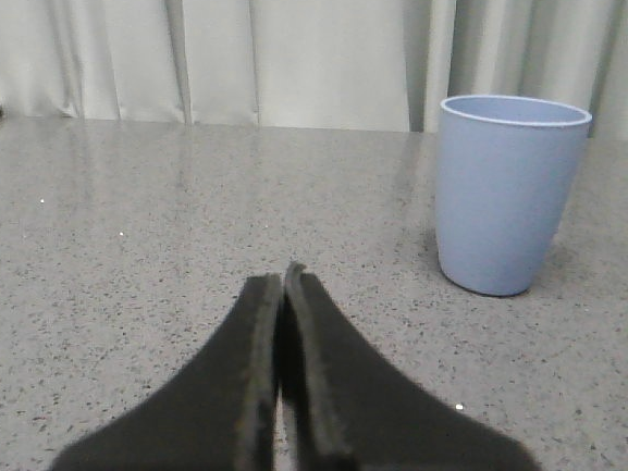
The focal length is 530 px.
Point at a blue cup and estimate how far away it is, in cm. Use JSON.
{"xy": [507, 193], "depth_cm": 28.1}
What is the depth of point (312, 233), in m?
0.391
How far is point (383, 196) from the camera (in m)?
0.467
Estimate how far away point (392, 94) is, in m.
0.677
